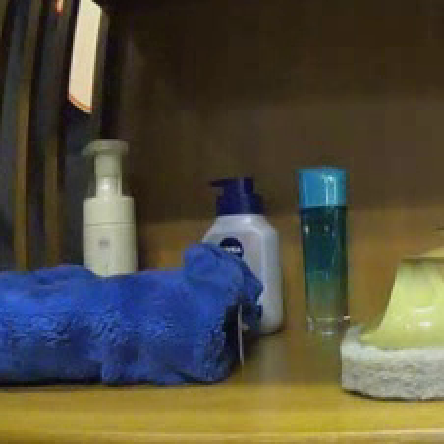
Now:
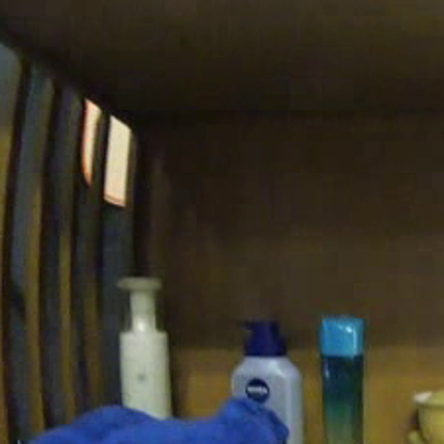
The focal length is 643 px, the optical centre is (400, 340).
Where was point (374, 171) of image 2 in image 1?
[357, 36]
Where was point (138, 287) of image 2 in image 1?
[103, 150]
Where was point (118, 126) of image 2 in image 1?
[89, 5]
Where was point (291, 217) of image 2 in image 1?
[270, 84]
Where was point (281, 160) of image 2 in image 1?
[260, 29]
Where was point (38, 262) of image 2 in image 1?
out of view
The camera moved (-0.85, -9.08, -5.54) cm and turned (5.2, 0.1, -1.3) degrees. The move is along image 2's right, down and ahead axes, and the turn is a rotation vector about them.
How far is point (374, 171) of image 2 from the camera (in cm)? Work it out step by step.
Same point in image 1: (357, 36)
Lens distortion: too large to triangulate
Depth by eye ≈ 65.7 cm
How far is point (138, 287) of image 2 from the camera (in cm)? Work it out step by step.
Same point in image 1: (103, 150)
Lens distortion: too large to triangulate
Depth by eye ≈ 57.2 cm
